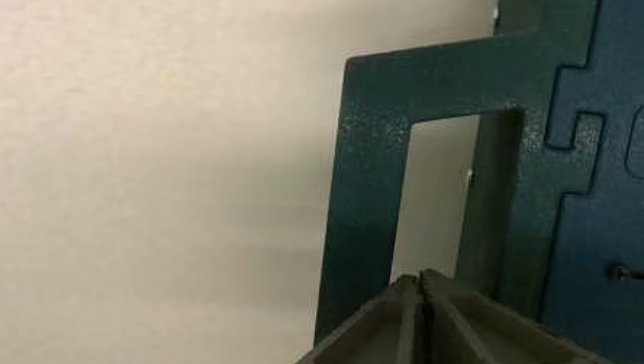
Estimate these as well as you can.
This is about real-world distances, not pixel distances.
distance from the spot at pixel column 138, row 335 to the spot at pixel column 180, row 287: 1.0 inches
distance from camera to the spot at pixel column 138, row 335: 9.7 inches
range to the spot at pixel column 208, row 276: 9.4 inches
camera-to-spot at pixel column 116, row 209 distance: 9.4 inches
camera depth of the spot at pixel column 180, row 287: 9.5 inches
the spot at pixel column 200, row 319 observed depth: 9.5 inches
